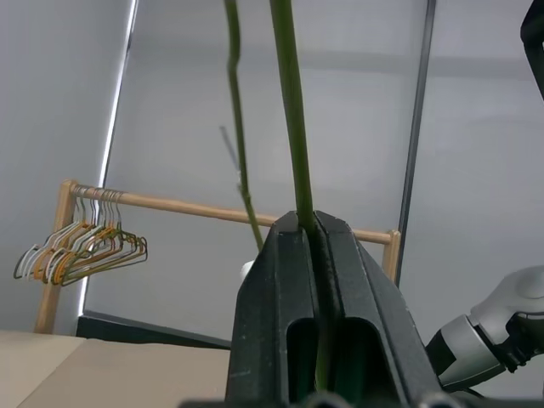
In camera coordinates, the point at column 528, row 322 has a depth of 321 millimeters.
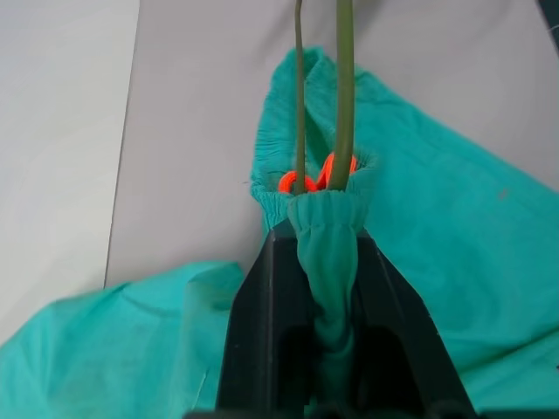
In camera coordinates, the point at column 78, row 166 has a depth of 308 millimeters.
